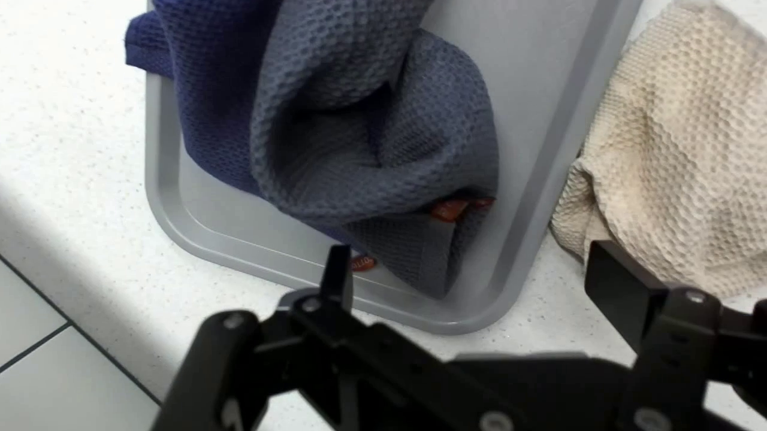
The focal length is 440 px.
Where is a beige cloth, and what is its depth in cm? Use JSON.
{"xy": [664, 193], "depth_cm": 24.1}
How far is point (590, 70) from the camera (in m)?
0.262
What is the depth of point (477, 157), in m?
0.224
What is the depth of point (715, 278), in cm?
25.9
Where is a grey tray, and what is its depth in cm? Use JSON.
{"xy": [544, 43], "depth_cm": 27.4}
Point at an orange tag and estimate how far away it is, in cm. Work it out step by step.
Pixel: (446, 211)
Opposite edges: (431, 211), (462, 211)
Apparent span = 462 - 431 = 31 px
Real span ≈ 1.8 cm
Depth = focal length · real span / apparent span = 440 · 1.8 / 31 = 25.5 cm
